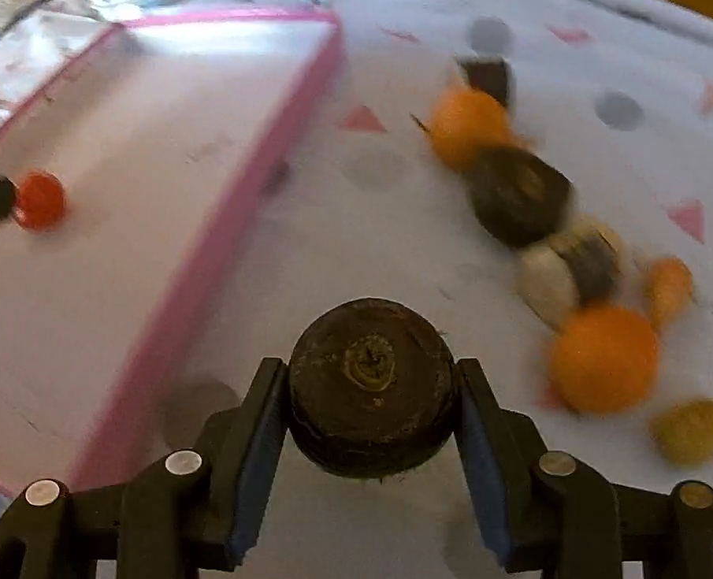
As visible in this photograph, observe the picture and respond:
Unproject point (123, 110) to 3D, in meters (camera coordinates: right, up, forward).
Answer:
(-0.151, 0.111, 0.269)

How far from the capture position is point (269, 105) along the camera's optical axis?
25.5cm

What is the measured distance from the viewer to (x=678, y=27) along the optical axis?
1.019ft

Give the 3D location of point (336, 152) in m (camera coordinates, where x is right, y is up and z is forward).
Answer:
(-0.010, 0.068, 0.235)

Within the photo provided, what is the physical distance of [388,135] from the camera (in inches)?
9.52

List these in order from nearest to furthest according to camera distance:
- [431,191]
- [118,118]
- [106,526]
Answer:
[106,526] → [431,191] → [118,118]

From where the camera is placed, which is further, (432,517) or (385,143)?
(385,143)

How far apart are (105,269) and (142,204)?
4.0cm

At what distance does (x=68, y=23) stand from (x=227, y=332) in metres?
0.447

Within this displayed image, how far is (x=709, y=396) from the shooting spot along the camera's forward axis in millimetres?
154

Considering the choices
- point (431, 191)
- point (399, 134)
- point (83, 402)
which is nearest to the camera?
point (83, 402)

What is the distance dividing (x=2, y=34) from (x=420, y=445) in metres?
0.690

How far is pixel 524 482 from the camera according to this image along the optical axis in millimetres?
73

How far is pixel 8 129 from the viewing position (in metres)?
0.236

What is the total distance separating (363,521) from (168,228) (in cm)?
14.8

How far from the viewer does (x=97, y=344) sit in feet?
0.572

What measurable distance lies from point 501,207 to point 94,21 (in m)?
0.453

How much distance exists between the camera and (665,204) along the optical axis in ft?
0.695

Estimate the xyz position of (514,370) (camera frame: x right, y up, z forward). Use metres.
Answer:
(0.057, -0.030, 0.168)

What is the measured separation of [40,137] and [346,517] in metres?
0.294

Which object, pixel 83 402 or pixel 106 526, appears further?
pixel 83 402

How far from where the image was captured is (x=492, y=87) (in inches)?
8.85

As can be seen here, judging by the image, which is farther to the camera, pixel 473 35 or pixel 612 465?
pixel 473 35
